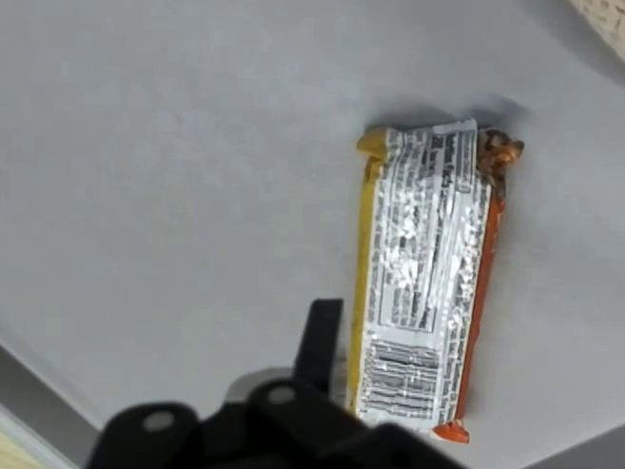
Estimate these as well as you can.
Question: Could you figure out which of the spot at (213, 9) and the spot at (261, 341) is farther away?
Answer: The spot at (261, 341)

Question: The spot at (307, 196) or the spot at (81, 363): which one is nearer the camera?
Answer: The spot at (307, 196)

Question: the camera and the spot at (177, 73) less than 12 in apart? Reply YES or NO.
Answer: YES

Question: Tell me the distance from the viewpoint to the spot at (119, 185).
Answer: Around 9.9 in

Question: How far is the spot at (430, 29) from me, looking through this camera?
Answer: Around 7.9 in

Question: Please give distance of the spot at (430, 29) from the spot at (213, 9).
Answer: Around 2.5 in

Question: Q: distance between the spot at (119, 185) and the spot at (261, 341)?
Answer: Around 3.0 in

